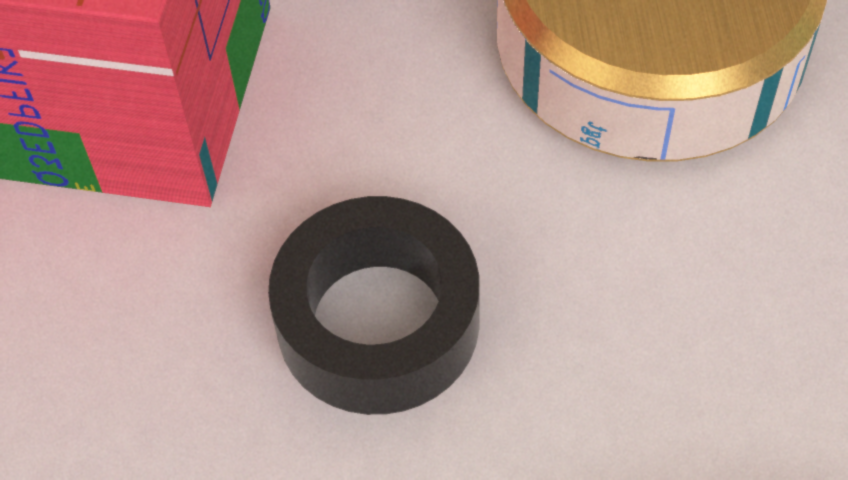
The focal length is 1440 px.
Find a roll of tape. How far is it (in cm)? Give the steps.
Location: (357, 248)
Endpoints: (374, 196), (374, 414)
Apparent size = 414 - 196 = 218 px
True size ≈ 5.3 cm
Depth = focal length * true size / apparent size = 1440 * 5.3 / 218 = 35.0 cm
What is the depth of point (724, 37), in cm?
35.6
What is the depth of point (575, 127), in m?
0.373
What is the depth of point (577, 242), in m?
0.367
